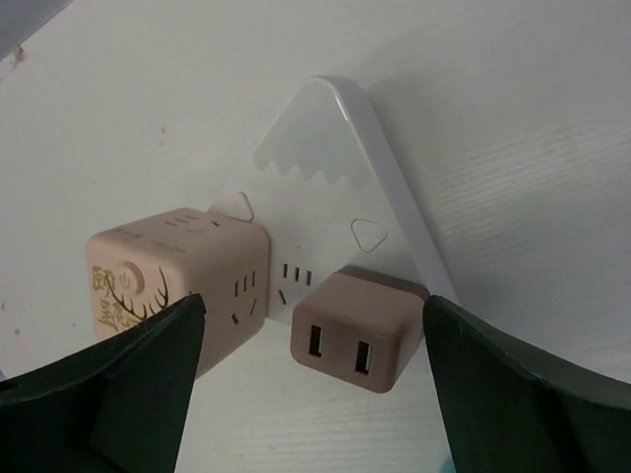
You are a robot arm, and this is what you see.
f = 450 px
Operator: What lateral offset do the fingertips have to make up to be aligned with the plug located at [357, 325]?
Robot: 0.015 metres right
